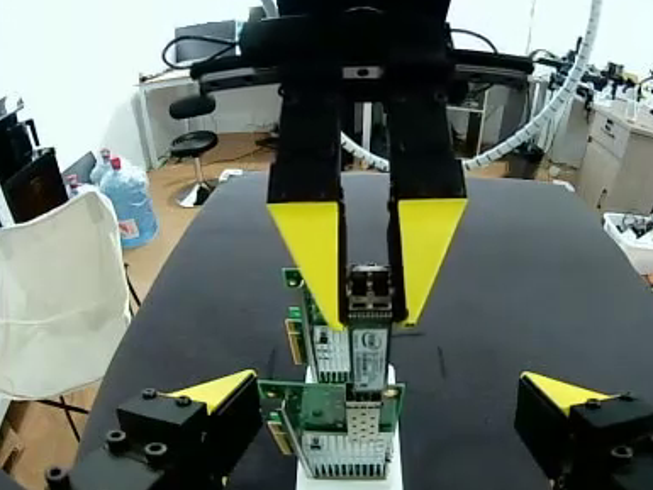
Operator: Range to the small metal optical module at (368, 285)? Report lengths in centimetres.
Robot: 13.1 centimetres.
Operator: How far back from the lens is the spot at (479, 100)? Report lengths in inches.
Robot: 90.4 inches.
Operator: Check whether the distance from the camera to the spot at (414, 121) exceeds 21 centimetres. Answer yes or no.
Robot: No.
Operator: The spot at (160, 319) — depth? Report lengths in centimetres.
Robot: 37.7 centimetres.
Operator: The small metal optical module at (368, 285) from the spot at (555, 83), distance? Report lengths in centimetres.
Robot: 252.4 centimetres.
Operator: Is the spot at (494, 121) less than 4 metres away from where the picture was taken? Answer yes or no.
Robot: Yes.
